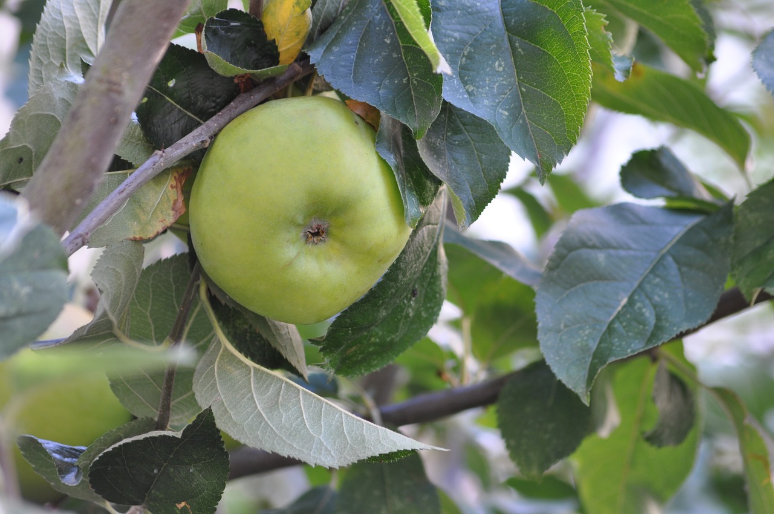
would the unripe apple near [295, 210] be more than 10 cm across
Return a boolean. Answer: False
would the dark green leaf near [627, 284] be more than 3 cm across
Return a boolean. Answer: True
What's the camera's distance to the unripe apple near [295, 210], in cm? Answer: It's 28.8 cm away.
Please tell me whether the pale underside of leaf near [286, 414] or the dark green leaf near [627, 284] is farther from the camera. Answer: Farther: the dark green leaf
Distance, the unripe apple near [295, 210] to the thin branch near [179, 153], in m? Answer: About 0.037 m, straight-line.
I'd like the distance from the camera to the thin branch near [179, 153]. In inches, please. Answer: It's 11.0 in away.
